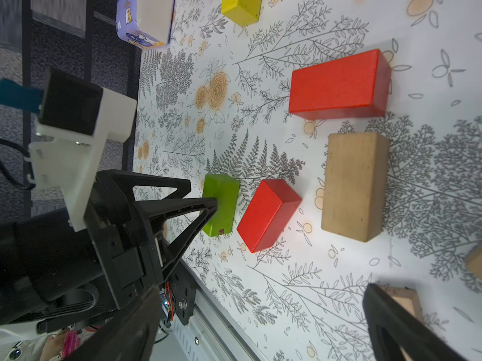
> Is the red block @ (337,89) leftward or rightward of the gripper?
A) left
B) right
B
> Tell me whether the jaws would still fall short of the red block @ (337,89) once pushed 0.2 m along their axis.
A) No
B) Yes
A
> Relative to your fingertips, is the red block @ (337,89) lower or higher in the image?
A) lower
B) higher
B
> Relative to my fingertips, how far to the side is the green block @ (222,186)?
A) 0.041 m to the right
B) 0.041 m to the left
B
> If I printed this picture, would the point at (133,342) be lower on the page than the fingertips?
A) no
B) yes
B
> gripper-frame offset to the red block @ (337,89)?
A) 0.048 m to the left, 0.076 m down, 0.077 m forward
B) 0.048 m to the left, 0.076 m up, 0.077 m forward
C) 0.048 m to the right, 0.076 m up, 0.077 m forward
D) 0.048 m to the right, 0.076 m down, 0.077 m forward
C
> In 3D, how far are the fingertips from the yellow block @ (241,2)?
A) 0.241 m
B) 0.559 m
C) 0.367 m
A
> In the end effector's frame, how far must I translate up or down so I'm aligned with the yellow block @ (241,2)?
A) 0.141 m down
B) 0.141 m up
B
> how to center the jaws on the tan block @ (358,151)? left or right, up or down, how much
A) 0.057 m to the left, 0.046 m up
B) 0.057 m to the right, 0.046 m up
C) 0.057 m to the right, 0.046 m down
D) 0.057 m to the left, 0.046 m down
B
